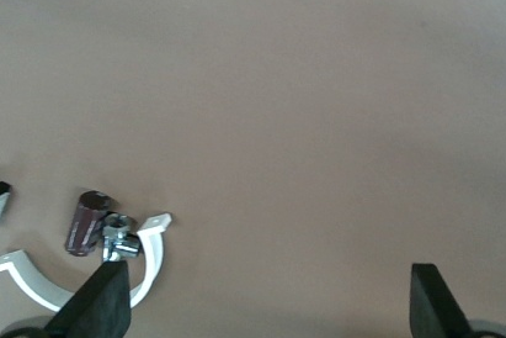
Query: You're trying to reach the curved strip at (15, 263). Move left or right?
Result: It's left for the curved strip at (15, 263).
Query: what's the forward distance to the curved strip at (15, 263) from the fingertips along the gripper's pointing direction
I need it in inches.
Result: Approx. 12.5 in.
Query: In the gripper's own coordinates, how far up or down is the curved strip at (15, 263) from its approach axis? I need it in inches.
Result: It's 5.0 in down.
